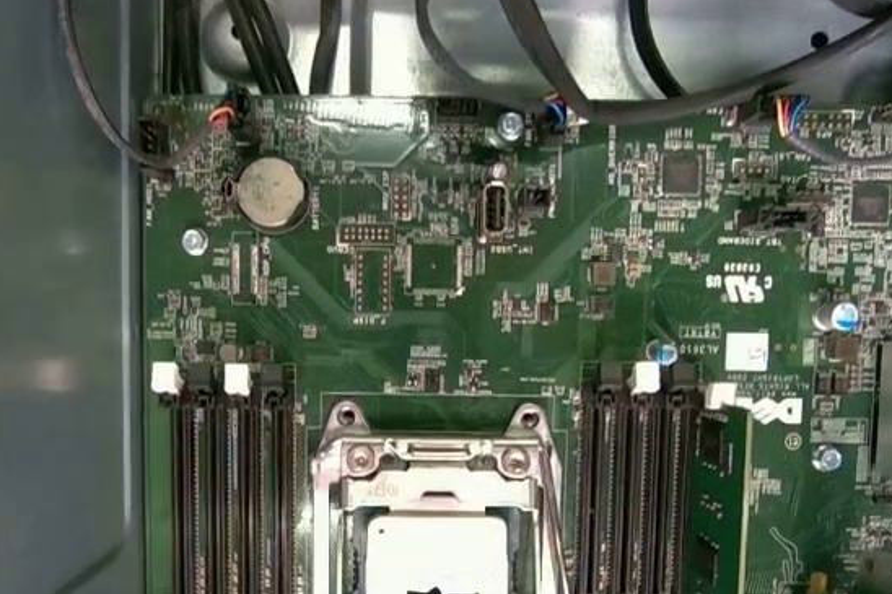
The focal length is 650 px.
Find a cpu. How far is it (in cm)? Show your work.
Location: (438, 560)
Edges: (365, 576), (508, 576)
Apparent size = 508 − 365 = 143 px
Real size ≈ 4.3 cm
Depth = focal length × real size ÷ apparent size = 650 × 4.3 ÷ 143 = 19.5 cm
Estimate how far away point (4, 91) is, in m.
0.13
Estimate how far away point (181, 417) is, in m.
0.19
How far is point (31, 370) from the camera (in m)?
0.14
